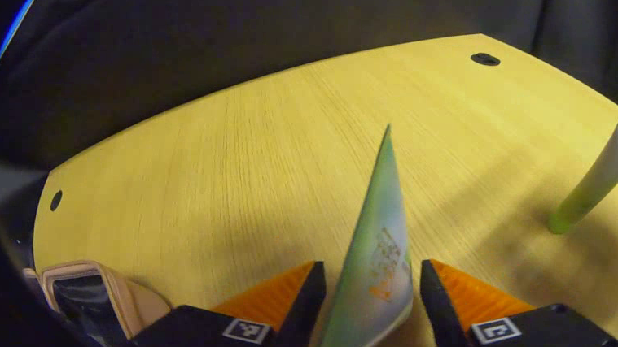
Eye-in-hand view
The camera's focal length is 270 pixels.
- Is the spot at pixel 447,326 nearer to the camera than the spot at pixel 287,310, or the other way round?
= spot at pixel 447,326
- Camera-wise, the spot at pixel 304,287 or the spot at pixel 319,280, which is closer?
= spot at pixel 304,287
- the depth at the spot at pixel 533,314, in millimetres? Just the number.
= 52
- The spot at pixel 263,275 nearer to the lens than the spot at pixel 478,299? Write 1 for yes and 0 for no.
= 0
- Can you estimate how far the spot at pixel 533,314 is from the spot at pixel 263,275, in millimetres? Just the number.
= 187
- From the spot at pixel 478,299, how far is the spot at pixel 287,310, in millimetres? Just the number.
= 79
